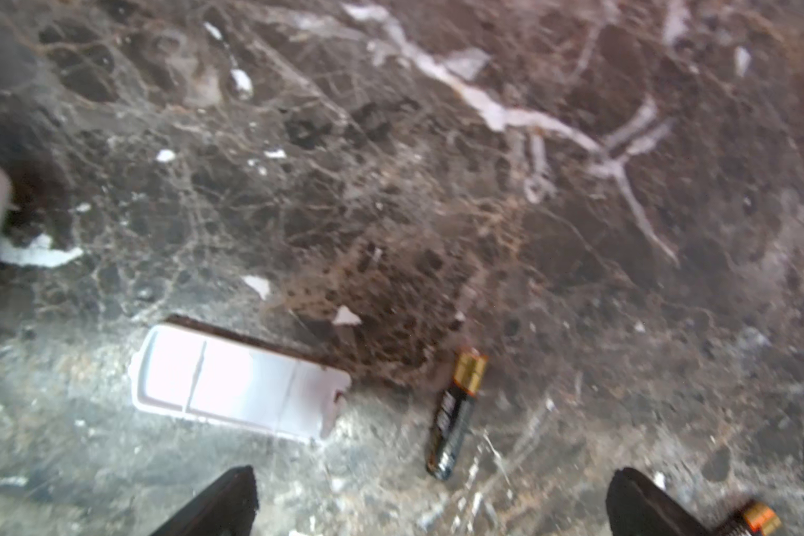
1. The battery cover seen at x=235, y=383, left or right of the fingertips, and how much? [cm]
left: 5.9 centimetres
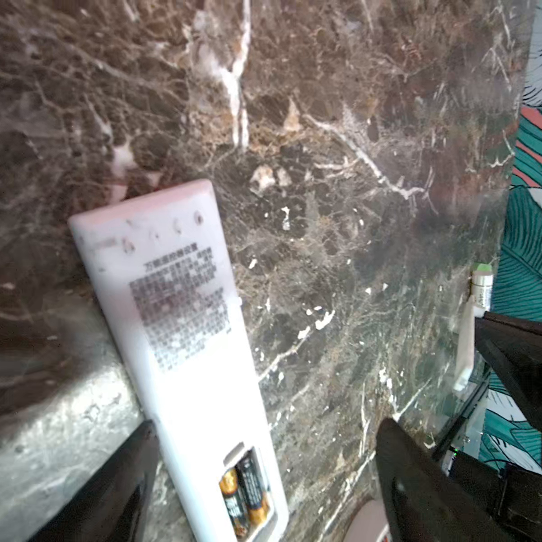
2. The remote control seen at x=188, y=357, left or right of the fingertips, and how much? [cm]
left: 2.8 centimetres
